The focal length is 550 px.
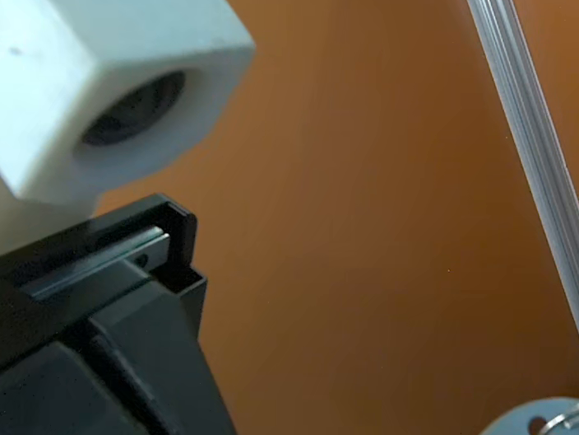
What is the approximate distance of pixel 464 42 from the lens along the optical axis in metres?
0.76

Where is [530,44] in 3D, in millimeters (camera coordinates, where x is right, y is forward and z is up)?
(342, 734, 230)

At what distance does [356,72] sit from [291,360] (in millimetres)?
351

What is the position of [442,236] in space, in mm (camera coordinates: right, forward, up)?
(213, 735, -23)

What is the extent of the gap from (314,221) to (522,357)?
1.181ft

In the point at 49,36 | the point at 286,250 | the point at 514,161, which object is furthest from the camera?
the point at 514,161

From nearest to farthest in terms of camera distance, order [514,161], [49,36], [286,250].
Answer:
[49,36] < [286,250] < [514,161]

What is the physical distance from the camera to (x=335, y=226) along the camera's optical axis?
703mm

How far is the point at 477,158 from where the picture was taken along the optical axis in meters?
0.75

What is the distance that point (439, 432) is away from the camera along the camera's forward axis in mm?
721

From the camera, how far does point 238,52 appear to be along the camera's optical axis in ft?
0.33

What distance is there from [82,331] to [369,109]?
2.055ft

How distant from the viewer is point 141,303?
138mm

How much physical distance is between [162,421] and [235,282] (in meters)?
0.55

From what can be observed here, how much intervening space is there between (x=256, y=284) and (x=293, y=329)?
0.07 m

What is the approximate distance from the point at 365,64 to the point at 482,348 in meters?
0.40

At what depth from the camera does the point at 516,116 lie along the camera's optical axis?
2.488 feet

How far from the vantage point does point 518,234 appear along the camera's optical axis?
0.76 metres

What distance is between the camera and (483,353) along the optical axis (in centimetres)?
74.0

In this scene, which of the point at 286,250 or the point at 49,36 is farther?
the point at 286,250

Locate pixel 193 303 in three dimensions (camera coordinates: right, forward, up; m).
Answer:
(-0.026, 0.168, -0.023)

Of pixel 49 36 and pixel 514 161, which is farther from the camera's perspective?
pixel 514 161

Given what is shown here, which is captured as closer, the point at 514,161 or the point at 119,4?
the point at 119,4
